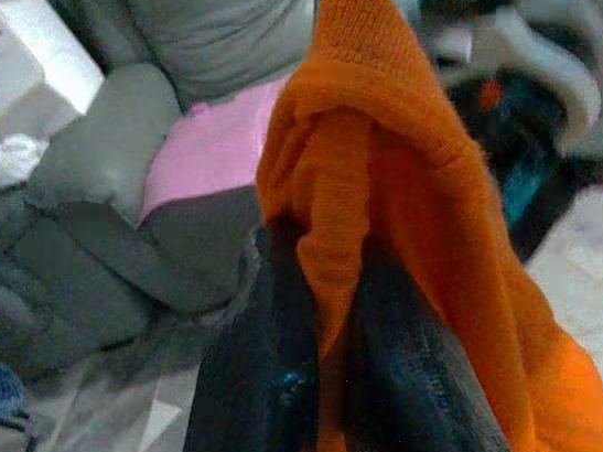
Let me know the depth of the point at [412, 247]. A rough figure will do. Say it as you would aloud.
Eight centimetres
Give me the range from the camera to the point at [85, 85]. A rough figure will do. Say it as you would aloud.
One hundred seven centimetres
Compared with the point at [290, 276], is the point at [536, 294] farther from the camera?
Yes
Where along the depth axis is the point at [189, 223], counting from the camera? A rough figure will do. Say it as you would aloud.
Eighty-nine centimetres
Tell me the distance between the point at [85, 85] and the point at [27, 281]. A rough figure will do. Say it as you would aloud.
Forty-nine centimetres
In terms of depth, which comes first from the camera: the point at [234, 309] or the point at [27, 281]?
The point at [234, 309]
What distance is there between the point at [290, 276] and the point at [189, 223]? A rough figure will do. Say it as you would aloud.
Eighty-six centimetres
